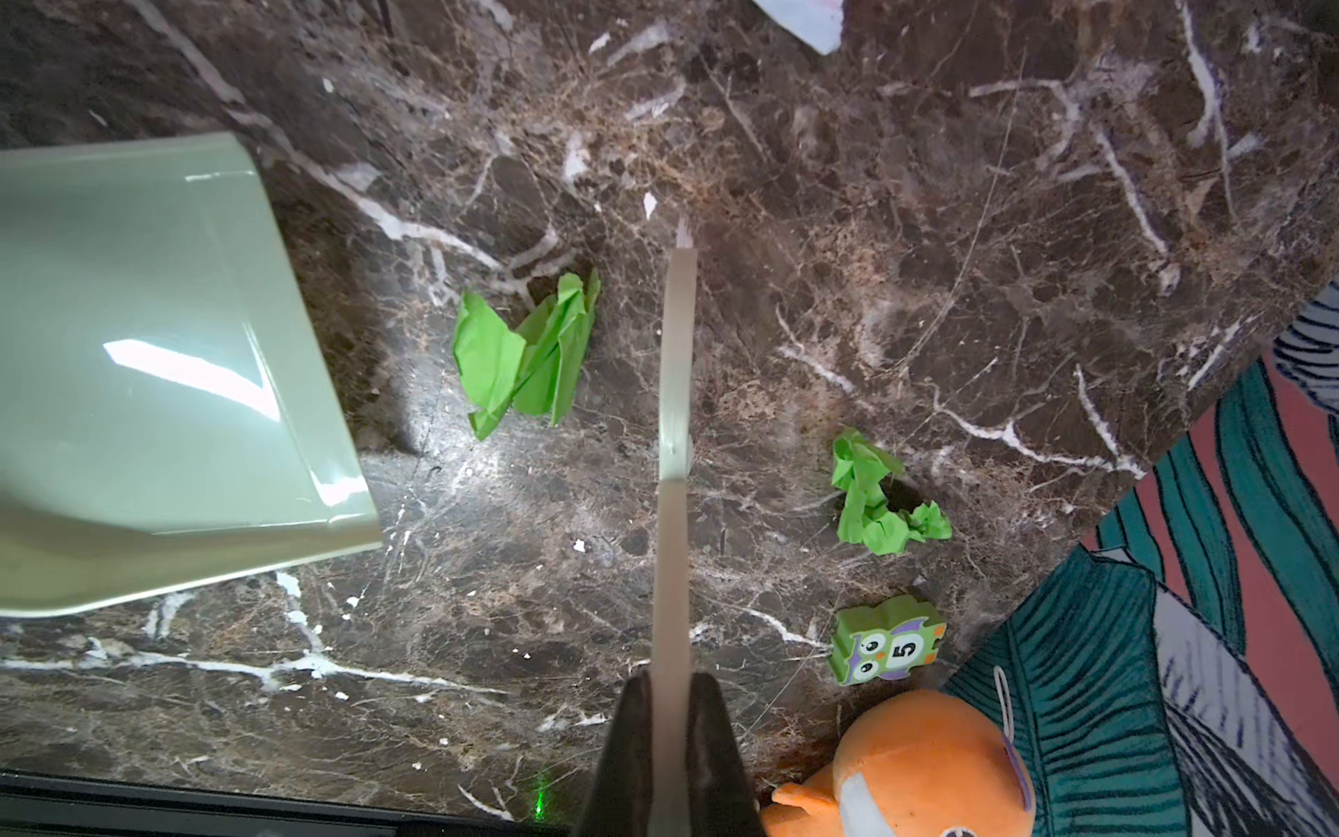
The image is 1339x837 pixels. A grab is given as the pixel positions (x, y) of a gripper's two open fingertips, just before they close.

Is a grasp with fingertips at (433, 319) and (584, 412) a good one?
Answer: Yes

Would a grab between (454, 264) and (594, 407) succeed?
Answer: Yes

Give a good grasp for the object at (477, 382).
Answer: [[433, 329], [607, 368]]

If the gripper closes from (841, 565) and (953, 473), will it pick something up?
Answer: Yes

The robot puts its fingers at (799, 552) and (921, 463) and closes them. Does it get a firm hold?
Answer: Yes

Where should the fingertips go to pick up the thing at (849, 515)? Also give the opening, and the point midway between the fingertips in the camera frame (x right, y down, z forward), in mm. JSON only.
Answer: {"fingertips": [[816, 497], [941, 485]], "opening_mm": 76, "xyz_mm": [120, 29, 261]}

